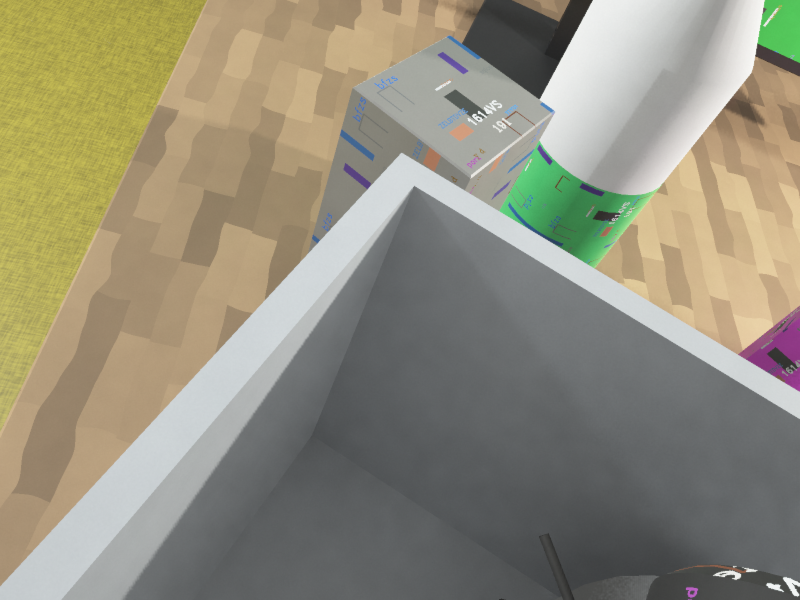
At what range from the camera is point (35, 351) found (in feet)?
3.56

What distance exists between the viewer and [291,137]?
1.882 feet

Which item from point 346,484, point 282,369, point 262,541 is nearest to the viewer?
point 282,369

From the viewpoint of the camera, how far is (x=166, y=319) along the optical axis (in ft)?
1.46

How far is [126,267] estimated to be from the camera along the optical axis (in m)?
0.46

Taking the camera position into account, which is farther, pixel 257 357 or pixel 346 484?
pixel 346 484

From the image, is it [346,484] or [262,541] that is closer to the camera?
[262,541]

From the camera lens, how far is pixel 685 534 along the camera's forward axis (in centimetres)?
31.3

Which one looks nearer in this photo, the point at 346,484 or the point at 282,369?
the point at 282,369

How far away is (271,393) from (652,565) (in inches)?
8.70

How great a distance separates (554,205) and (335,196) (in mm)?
139

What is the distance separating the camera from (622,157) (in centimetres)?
37.3

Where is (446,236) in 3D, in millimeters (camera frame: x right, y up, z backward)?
(18, 24, -264)

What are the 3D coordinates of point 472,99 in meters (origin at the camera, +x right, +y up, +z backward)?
(0.033, 0.090, -0.315)

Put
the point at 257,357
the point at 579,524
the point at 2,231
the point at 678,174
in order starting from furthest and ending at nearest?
1. the point at 2,231
2. the point at 678,174
3. the point at 579,524
4. the point at 257,357

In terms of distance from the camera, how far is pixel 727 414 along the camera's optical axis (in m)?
0.26

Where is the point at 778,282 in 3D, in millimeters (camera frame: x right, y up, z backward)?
(346, 16, -639)

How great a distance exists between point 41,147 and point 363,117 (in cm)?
122.8

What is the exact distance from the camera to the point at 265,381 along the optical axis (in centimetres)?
21.4

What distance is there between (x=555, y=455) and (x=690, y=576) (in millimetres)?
127

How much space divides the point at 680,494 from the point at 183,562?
204mm

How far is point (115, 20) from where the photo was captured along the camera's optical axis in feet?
5.19

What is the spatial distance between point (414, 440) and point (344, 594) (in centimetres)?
9.2
